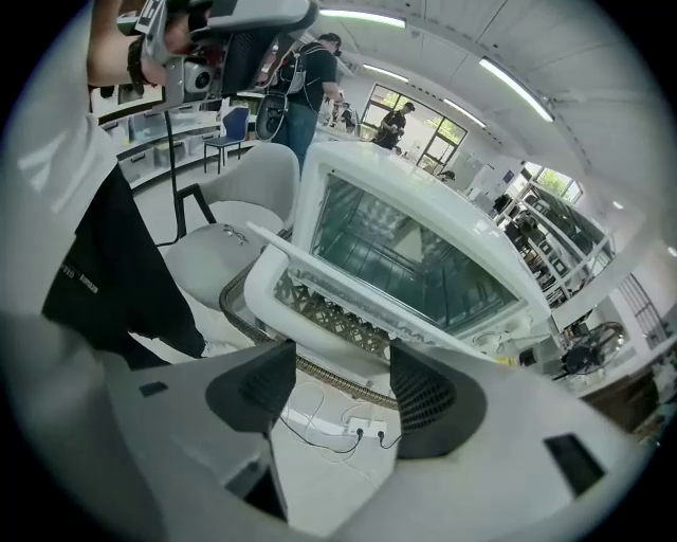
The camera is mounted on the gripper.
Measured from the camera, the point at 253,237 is 64.7 centimeters away.
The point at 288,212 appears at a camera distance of 58.3 centimeters.
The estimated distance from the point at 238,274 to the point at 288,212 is 35.7 centimeters.
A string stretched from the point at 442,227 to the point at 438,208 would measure 2.0 centimeters.
